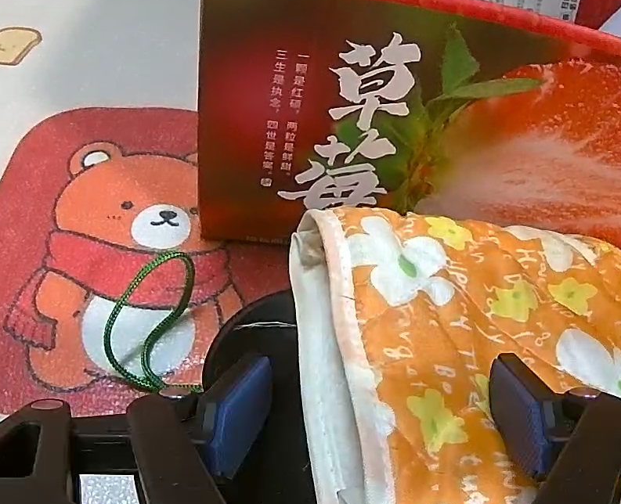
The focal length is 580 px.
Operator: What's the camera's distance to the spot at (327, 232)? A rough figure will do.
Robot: 7 inches.
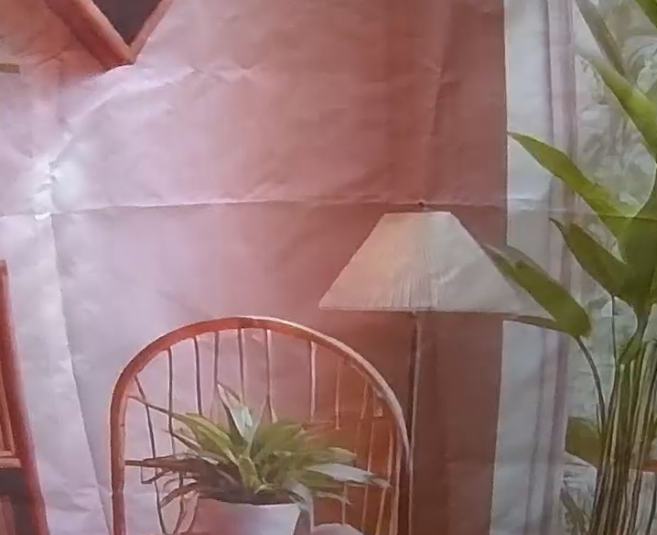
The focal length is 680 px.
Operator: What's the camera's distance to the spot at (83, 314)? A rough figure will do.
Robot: 34 inches.
